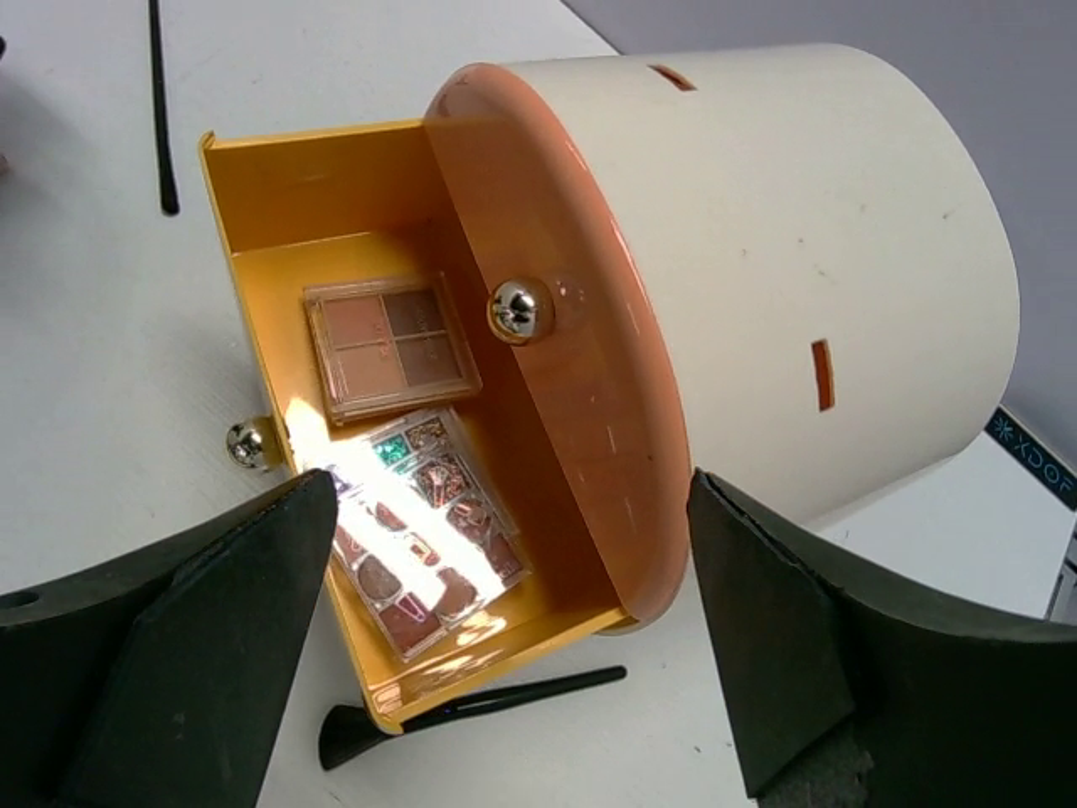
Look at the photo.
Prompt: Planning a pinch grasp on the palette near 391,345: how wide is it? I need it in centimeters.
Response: I'd estimate 6.6 cm.

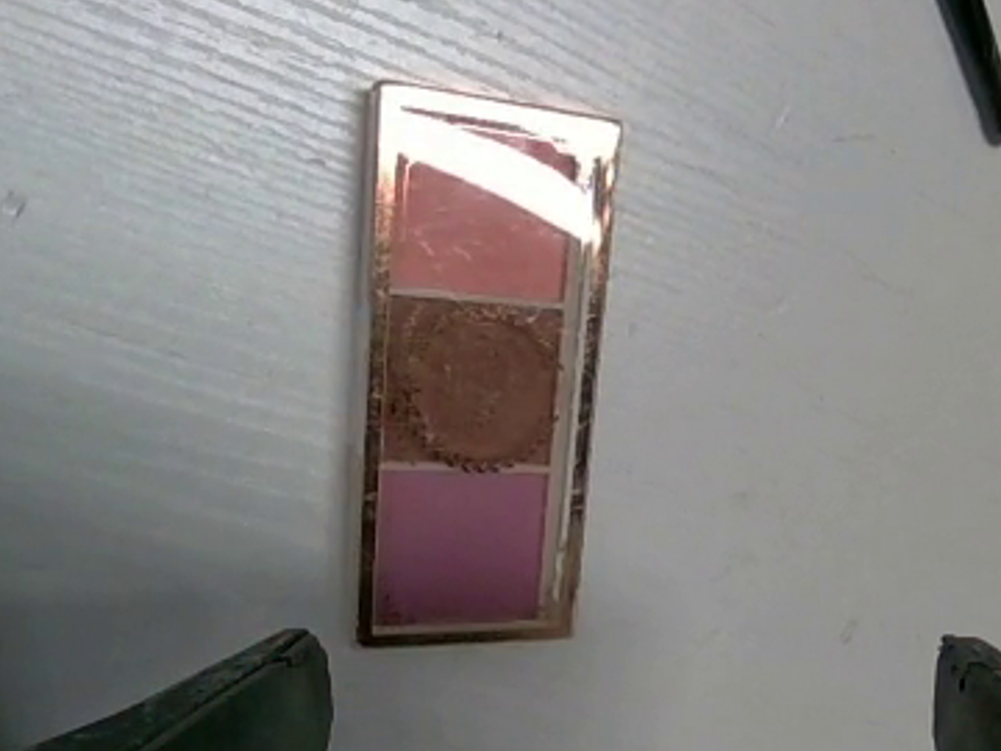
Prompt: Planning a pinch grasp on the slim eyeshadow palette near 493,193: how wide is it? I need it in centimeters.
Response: I'd estimate 4.5 cm.

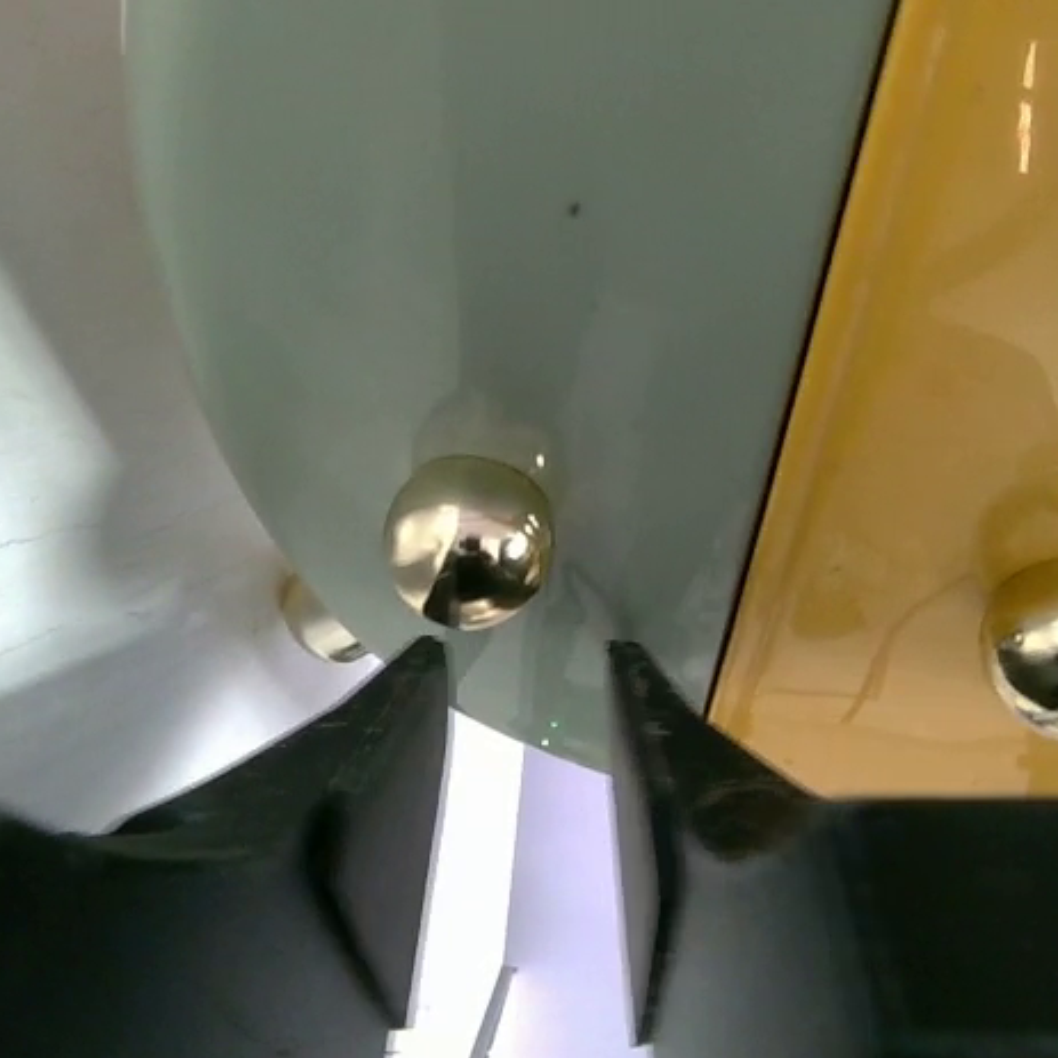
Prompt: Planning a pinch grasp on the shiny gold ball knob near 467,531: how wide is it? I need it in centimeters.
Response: I'd estimate 2.2 cm.

